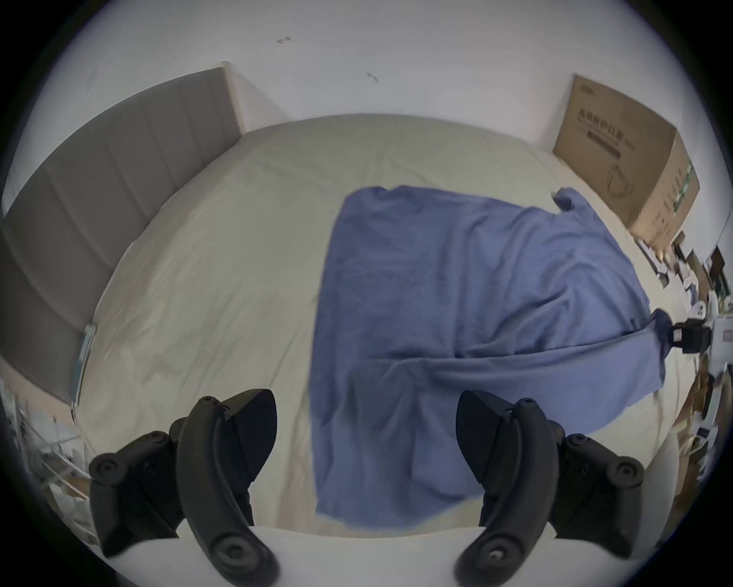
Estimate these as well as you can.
[request] How far back from the lens is the spot at (184, 309)?
[reply] 0.207 m.
[request] Where along the depth axis is the spot at (321, 338), counting from the camera?
[reply] 0.189 m.
[request] how far is the spot at (238, 130) from the spot at (438, 374) in real life
[reply] 1.098 m.
[request] Is the camera more than 0.4 m away from the spot at (438, 374)? Reply YES or NO.
[reply] NO.
